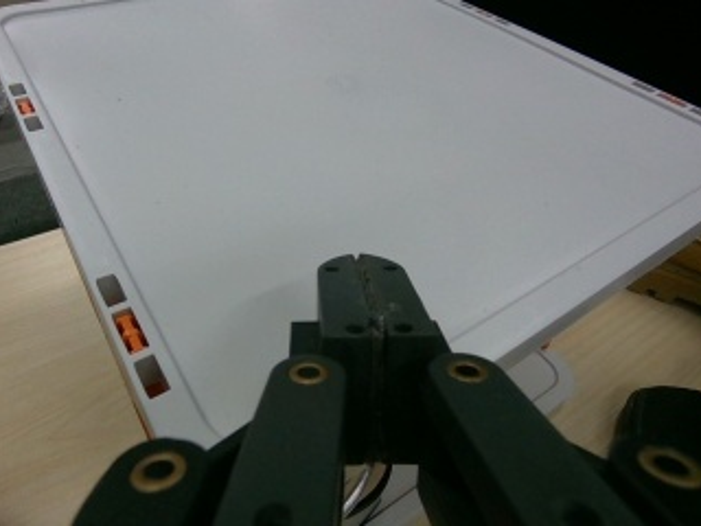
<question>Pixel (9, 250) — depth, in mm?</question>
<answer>Approximately 328 mm.</answer>
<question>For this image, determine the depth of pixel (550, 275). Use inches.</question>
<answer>Approximately 5.2 in.</answer>
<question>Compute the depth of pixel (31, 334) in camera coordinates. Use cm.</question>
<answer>Approximately 28.6 cm.</answer>
